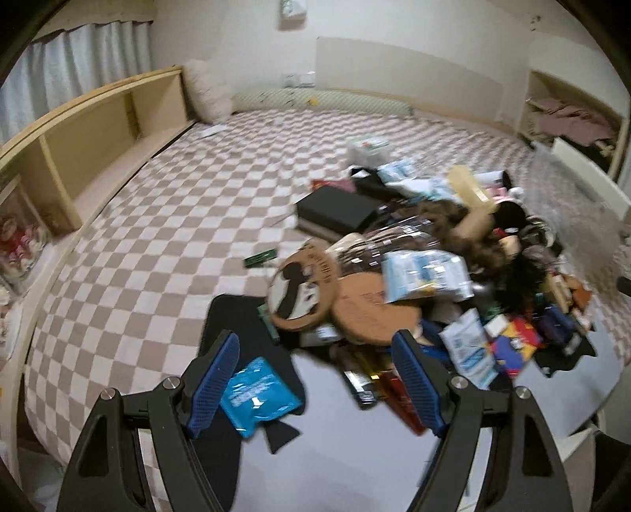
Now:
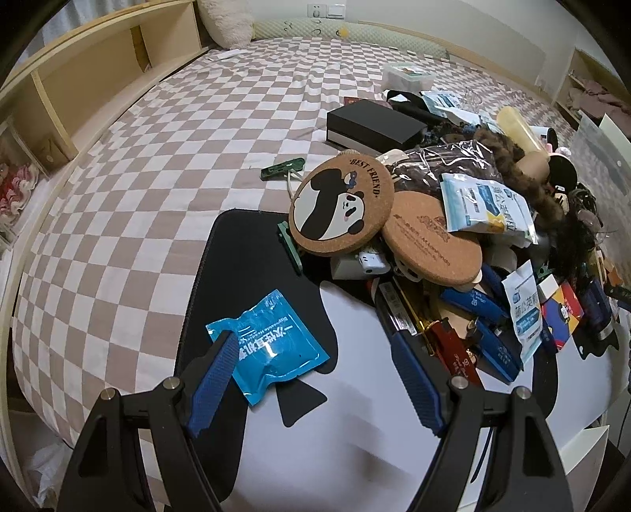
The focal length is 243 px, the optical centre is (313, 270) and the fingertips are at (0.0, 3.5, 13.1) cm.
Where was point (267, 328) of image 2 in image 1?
[254, 384]
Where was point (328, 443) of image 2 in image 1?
[305, 466]
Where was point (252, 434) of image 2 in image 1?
[246, 460]
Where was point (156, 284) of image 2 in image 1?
[167, 352]
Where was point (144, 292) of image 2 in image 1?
[157, 358]
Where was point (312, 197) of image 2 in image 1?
[282, 285]
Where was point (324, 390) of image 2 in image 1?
[299, 427]
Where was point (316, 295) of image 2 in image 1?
[289, 359]
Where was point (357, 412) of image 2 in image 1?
[326, 442]
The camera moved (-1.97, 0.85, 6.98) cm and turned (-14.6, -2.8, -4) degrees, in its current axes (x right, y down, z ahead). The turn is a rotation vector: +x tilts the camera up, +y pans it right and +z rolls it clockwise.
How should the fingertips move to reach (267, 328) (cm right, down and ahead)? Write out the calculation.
Match in image 1: (254, 384)
Lens distortion: too large to triangulate
Estimated depth ≈ 16.7 cm
Right of the camera ≈ -3.2 cm
Down from the camera ≈ 4.2 cm
From the fingertips = (right, down, depth) - fingertips = (-3.2, 4.2, 16.7) - (0.0, 3.5, 13.1) = (-3.2, 0.7, 3.6) cm
If I closed now, would that point be between the fingertips? no
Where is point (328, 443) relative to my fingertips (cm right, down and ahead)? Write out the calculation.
Match in image 1: (305, 466)
Lens distortion: too large to triangulate
Estimated depth ≈ 13.9 cm
Right of the camera ≈ 1.1 cm
Down from the camera ≈ 12.2 cm
From the fingertips = (right, down, depth) - fingertips = (1.1, 12.2, 13.9) - (0.0, 3.5, 13.1) = (1.1, 8.7, 0.8) cm
If I closed now, would that point be between the fingertips? no
